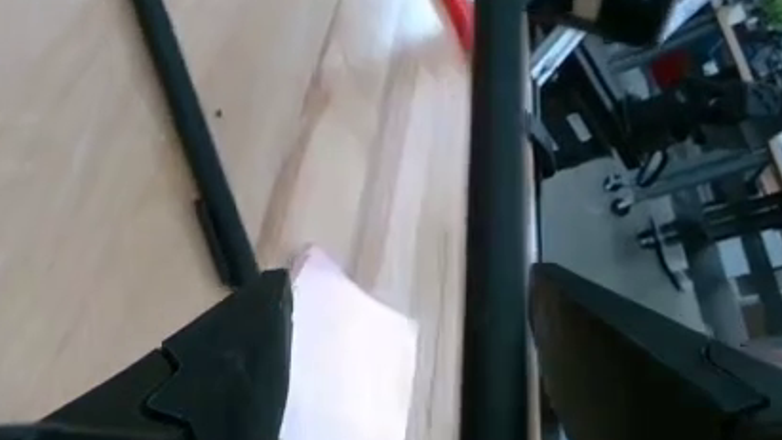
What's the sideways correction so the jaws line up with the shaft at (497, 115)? 14 mm to the right
